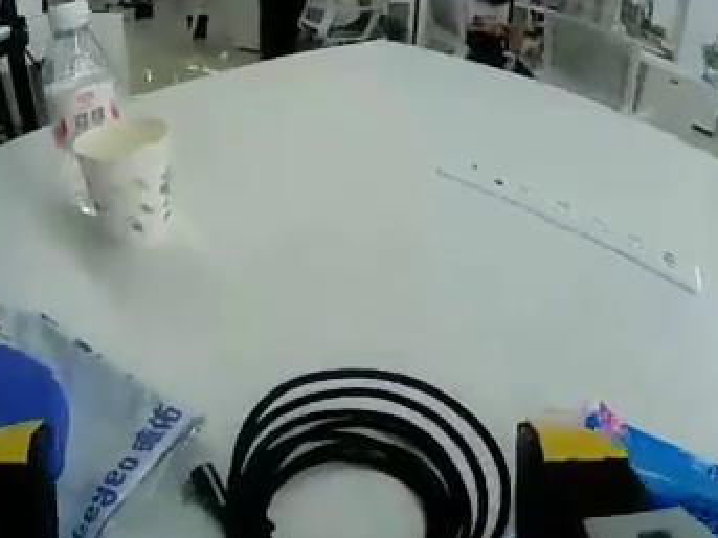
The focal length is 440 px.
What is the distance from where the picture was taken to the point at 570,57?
5.345ft

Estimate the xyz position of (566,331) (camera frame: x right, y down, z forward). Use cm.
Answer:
(14.1, 4.3, 27.5)

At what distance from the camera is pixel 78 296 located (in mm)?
248

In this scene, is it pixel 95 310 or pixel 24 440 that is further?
pixel 95 310

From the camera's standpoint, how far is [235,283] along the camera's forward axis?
0.28 meters

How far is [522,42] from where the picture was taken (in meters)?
2.21

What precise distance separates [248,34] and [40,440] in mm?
4419

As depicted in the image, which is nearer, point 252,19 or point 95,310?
point 95,310

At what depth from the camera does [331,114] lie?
536 millimetres

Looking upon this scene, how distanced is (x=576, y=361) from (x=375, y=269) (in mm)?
151

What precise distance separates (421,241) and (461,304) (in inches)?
2.76

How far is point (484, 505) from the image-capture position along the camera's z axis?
175 millimetres

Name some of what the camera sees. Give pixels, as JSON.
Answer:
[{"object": "coiled black cable", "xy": [354, 492]}]

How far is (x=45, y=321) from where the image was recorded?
207 millimetres

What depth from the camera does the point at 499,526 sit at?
0.547 feet

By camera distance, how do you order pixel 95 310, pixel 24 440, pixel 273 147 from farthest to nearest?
pixel 273 147 > pixel 95 310 > pixel 24 440

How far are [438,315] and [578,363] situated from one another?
99mm

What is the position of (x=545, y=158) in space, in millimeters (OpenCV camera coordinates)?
(235, -132, 504)
